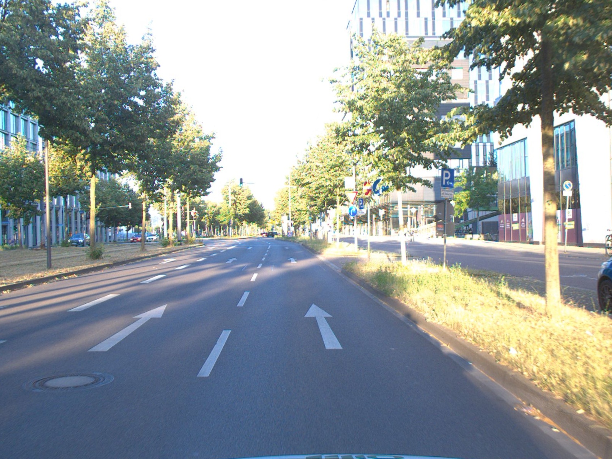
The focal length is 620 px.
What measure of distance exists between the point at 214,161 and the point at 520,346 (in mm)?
45143

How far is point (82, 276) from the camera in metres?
20.7

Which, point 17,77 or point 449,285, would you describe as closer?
point 449,285

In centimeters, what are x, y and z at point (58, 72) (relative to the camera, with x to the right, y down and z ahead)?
(-762, -459, 1918)

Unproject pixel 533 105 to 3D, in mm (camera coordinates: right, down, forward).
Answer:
(3500, -1822, 9409)

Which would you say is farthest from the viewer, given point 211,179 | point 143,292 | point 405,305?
point 211,179

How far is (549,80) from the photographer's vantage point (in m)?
8.37

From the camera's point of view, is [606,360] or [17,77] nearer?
[606,360]

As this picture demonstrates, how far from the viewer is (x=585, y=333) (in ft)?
24.1

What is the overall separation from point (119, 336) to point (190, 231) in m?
49.5

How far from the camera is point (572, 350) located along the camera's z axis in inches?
253

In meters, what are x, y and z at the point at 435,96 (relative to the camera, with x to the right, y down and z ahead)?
(3.86, -3.77, 18.36)

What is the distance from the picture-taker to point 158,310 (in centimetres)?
1179

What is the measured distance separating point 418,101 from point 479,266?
7571 mm

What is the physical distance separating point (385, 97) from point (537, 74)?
29.7ft

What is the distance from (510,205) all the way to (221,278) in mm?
30569

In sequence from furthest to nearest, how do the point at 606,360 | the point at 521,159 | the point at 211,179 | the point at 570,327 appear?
the point at 211,179 → the point at 521,159 → the point at 570,327 → the point at 606,360

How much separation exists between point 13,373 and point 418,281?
9.17m

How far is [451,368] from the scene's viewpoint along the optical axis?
677cm

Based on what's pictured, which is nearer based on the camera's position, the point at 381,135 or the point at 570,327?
the point at 570,327

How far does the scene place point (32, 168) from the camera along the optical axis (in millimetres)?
47336

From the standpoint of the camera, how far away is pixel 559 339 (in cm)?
701

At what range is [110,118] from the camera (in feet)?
90.8
